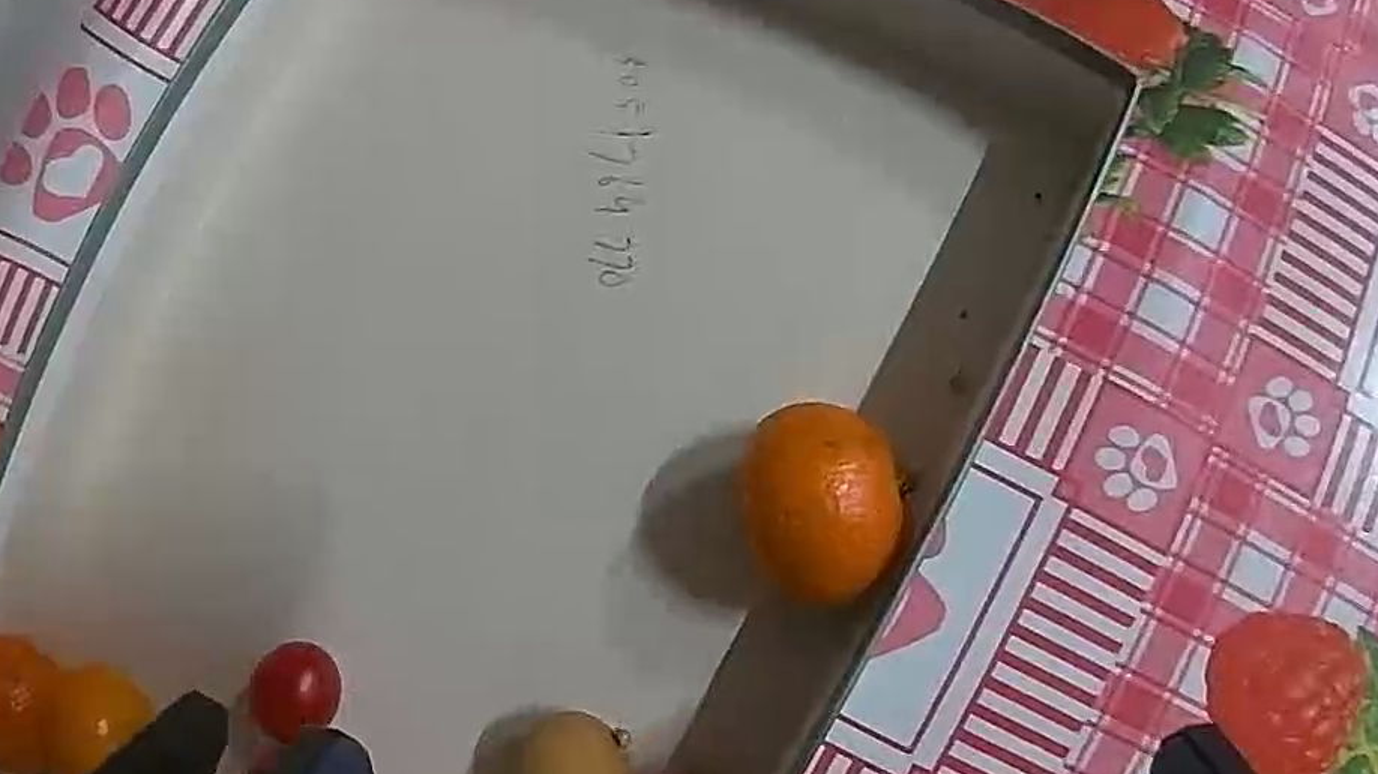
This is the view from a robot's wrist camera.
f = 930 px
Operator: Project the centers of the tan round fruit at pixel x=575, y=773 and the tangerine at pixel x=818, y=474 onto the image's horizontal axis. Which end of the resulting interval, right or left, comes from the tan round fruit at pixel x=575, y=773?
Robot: Left
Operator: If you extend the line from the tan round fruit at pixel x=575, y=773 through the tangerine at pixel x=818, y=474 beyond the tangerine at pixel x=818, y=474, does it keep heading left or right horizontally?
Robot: Right
